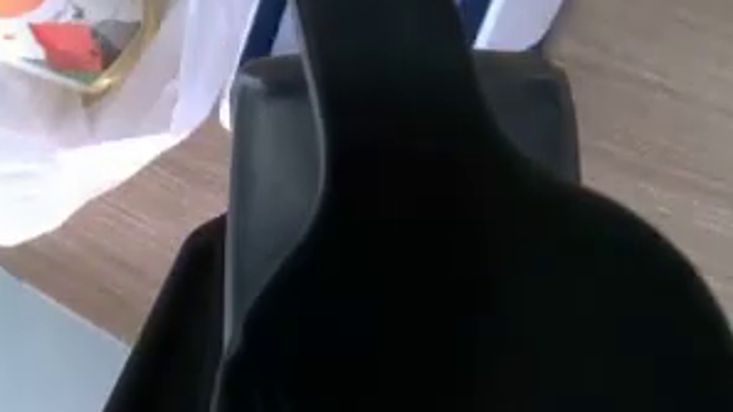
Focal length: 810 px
point column 62, row 208 camera depth - 32.5 cm
estimated 3D distance, point column 694, row 75 to point column 82, row 35 - 24.4 cm
which farther point column 70, row 252 or point column 694, row 75 - Point column 70, row 252
